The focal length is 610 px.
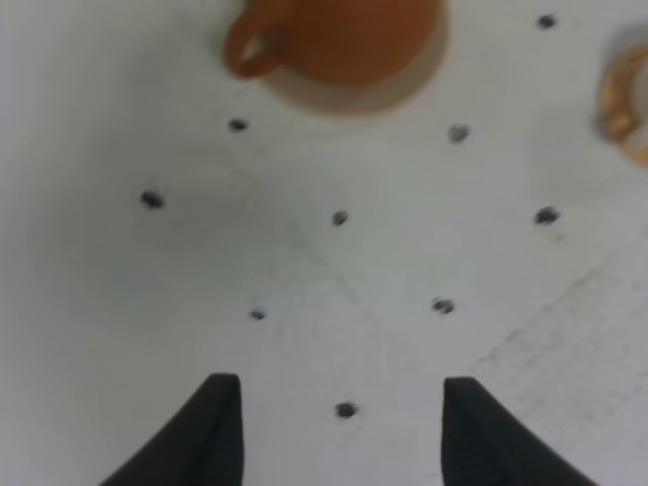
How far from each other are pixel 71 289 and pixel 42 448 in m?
0.076

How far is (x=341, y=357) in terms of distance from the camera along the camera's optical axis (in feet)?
0.991

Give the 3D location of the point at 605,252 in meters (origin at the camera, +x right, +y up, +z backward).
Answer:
(0.142, -0.007, -0.310)

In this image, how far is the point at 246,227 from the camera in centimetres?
31.8

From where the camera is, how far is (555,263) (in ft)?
1.016

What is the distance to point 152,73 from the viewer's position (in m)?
0.338

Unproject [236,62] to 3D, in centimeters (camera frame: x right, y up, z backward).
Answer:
(-4.1, 8.5, -29.6)

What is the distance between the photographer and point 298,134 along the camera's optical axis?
12.96 inches

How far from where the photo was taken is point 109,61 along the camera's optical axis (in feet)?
1.116

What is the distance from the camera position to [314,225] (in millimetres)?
318

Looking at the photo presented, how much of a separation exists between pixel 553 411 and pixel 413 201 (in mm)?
121

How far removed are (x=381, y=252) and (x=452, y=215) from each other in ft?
0.136

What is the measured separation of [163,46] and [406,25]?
13.8 cm

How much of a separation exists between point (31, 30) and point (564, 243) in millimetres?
308

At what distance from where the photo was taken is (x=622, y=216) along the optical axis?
31.4 cm

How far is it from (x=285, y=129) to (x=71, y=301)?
0.140 m

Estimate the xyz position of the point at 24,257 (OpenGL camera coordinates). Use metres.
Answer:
(-0.152, -0.009, -0.317)

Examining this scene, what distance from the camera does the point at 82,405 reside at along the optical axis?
0.974ft
